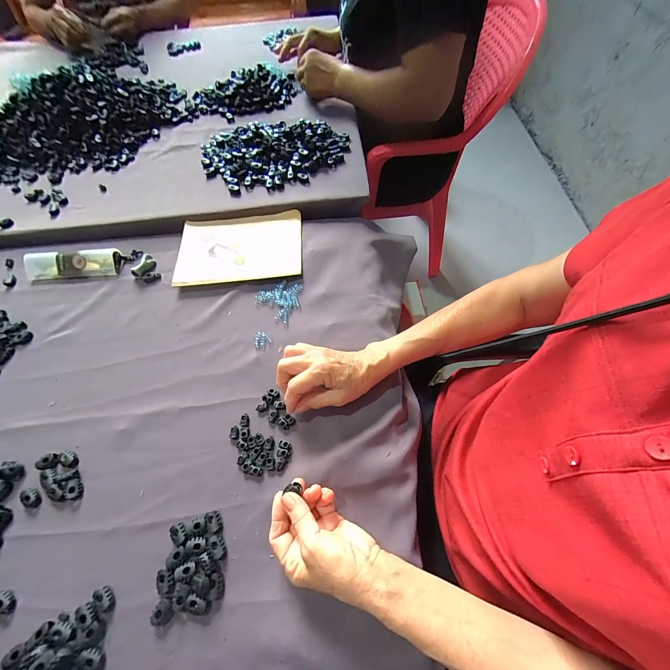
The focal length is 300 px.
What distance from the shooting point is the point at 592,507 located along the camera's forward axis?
185 millimetres

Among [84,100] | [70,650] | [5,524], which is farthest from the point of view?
[84,100]

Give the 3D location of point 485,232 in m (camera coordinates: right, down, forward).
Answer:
(0.759, -0.516, 1.509)

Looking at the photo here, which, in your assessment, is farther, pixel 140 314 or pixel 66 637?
pixel 140 314

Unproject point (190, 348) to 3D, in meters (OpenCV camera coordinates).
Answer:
(-0.212, 0.020, 0.446)

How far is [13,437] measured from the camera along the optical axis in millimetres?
402

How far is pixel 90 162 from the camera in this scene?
65.5 cm

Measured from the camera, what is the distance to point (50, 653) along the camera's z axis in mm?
284

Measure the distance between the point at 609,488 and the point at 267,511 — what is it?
309 millimetres

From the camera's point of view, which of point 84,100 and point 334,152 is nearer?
point 334,152

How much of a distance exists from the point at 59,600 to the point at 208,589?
0.528ft

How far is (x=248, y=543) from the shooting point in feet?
1.063

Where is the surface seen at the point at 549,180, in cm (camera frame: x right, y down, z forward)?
(103.3, -74.2, 143.9)

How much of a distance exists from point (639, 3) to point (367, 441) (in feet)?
5.584

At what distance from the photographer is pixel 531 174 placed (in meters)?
1.419

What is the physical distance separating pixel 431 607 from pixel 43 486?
446mm

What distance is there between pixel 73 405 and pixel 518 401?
0.548 metres

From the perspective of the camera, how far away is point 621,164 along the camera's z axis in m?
1.052

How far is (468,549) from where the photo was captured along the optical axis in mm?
319

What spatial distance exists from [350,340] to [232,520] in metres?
0.258

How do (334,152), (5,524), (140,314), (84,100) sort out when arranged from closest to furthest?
(5,524) → (140,314) → (334,152) → (84,100)

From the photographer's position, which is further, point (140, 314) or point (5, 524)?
point (140, 314)

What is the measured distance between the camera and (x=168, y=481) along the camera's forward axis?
36.2 cm
